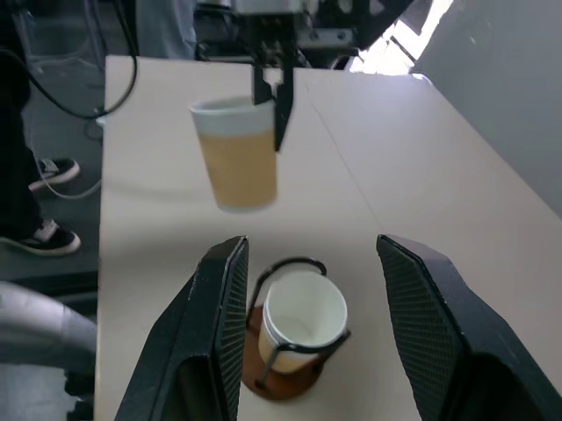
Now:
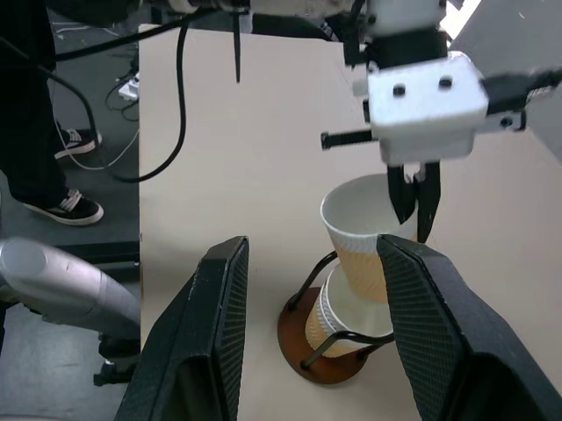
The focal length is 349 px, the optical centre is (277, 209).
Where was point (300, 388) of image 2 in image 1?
[255, 406]
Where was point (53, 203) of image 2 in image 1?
[26, 234]
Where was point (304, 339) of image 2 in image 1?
[258, 355]
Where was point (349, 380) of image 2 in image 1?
[304, 395]
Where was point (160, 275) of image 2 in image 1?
[116, 298]
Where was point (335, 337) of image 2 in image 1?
[278, 349]
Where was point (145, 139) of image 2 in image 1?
[107, 166]
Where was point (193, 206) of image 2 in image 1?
[153, 229]
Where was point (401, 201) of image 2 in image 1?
moved
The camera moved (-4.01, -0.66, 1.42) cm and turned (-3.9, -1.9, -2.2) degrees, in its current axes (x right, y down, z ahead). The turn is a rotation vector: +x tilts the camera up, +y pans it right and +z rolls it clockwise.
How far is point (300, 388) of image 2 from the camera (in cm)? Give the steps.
In image 1: (255, 406)
Lens distortion: small
Corrected for the turn = (255, 406) rotated by (3.9, 1.9, 2.2) degrees = (260, 375)
Shift in x = 260 - 300 = -40 px
Pixels from centre = 260 - 277 = -17 px
Depth = (focal length * move right - pixels from centre * move ahead) / shift = (349 * (-4.01) - (-17) * 1.42) / (-40) = (-1399.49 - (-24.14)) / (-40) = -1375.35 / (-40) = 34.4 cm
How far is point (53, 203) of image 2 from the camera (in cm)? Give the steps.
In image 1: (26, 234)
Lens distortion: small
Corrected for the turn = (26, 234) rotated by (3.9, 1.9, 2.2) degrees = (43, 201)
Shift in x = 43 - 53 = -10 px
Pixels from centre = 43 - 277 = -234 px
Depth = (focal length * move right - pixels from centre * move ahead) / shift = (349 * (-4.01) - (-234) * 1.42) / (-10) = (-1399.49 - (-332.28)) / (-10) = -1067.21 / (-10) = 106.7 cm
